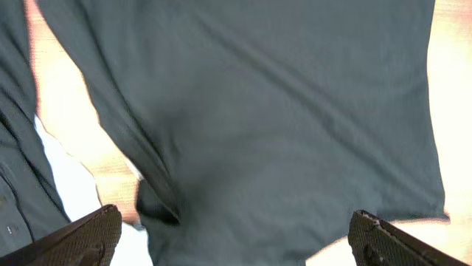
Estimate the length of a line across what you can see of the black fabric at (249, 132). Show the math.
Actual size ≈ 49.5 cm
Edges: (108, 132), (432, 132)
Size in pixels = 432 − 108 = 324 px
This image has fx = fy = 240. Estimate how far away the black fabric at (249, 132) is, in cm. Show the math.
Distance = focal length × actual size / size in pixels = 240 × 49.5 / 324 = 36.7 cm
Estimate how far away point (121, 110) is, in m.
0.326
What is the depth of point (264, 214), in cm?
35.8
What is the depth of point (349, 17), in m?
0.356
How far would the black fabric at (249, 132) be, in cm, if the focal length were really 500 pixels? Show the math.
Distance = focal length × actual size / size in pixels = 500 × 49.5 / 324 = 76.4 cm
